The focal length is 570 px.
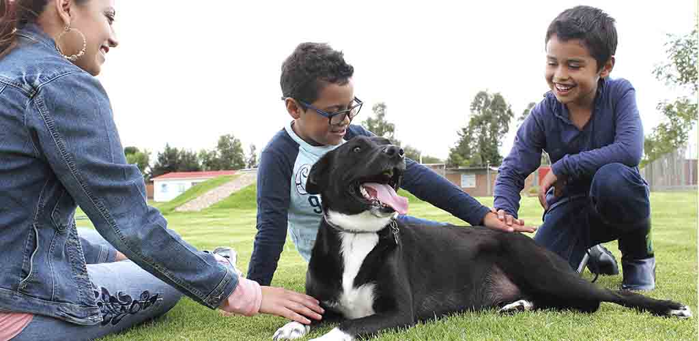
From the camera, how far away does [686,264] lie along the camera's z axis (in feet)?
18.2

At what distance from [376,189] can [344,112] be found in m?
0.94

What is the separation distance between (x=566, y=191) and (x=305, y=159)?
2103 millimetres

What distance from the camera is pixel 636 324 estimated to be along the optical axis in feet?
9.23

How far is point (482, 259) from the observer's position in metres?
3.52

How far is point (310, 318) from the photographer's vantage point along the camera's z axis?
300cm

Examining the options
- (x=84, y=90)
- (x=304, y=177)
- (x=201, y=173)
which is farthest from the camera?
(x=201, y=173)

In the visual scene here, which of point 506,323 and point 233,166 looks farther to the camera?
point 233,166

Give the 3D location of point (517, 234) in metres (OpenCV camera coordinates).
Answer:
(1.06, 0.40, 3.61)

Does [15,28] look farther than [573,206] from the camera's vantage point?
No

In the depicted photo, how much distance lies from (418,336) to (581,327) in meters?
0.81

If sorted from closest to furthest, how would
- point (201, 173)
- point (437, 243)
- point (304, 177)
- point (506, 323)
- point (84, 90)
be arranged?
1. point (84, 90)
2. point (506, 323)
3. point (437, 243)
4. point (304, 177)
5. point (201, 173)

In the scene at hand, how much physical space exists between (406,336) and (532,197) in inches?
1260

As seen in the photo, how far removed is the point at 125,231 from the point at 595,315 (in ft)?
7.90

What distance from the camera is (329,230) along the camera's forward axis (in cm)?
315

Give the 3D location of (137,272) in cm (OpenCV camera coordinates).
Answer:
(-117, 56, 315)

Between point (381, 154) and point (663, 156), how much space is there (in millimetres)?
38508

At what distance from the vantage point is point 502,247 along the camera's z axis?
11.7 feet

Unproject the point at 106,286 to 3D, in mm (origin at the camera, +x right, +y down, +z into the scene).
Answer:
(-1209, 576, 2844)

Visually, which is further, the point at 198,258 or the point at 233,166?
the point at 233,166

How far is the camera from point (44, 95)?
2.16 meters

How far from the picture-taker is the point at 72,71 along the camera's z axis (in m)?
2.26

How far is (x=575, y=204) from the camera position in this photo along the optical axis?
177 inches
